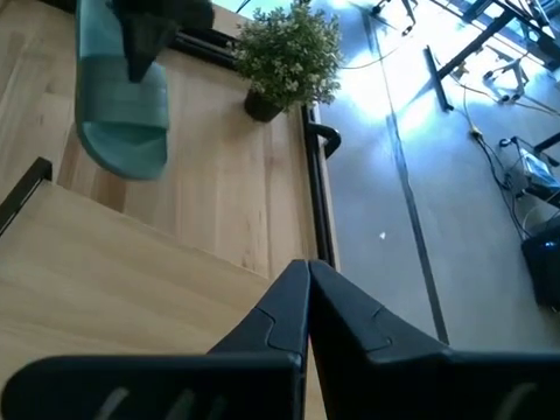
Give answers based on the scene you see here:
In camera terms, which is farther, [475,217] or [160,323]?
[475,217]

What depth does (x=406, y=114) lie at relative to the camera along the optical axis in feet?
9.70

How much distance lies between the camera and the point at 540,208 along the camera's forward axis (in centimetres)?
337.5

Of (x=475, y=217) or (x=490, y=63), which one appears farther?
(x=490, y=63)

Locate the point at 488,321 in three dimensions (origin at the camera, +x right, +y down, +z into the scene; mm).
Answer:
(1249, 669, 2280)

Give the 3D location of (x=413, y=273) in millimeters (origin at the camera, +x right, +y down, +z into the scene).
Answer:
(753, 359, 2153)

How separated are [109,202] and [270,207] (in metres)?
0.26

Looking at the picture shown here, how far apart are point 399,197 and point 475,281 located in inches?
28.01

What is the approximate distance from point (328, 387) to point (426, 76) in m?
3.80

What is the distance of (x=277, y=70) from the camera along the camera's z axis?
59.4 centimetres

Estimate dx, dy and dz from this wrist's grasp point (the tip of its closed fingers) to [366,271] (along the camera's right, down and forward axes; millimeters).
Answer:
(442, 300, 1875)

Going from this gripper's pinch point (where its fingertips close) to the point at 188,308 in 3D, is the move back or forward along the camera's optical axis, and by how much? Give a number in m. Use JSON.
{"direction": "forward", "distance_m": 0.250}

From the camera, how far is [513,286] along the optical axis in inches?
101.77

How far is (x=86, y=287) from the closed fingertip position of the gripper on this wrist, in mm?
281

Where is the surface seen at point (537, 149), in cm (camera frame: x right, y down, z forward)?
(233.9, -54.7, 346.9)

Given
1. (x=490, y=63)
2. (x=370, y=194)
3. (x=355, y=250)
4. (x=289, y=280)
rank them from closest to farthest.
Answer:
1. (x=289, y=280)
2. (x=355, y=250)
3. (x=370, y=194)
4. (x=490, y=63)

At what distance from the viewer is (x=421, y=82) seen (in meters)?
3.33

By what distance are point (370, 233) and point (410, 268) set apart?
30.6cm

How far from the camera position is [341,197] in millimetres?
2153

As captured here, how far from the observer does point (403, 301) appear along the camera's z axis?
2.01 metres

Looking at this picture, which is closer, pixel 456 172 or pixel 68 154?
pixel 68 154

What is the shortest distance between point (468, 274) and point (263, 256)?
7.185ft

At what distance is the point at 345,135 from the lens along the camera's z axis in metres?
2.46

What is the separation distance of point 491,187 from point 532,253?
593 mm

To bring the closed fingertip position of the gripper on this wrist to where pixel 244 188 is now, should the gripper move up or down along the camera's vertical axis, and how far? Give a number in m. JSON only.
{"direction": "up", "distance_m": 0.056}

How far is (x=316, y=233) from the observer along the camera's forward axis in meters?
0.68

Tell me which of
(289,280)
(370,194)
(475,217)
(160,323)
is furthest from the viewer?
(475,217)
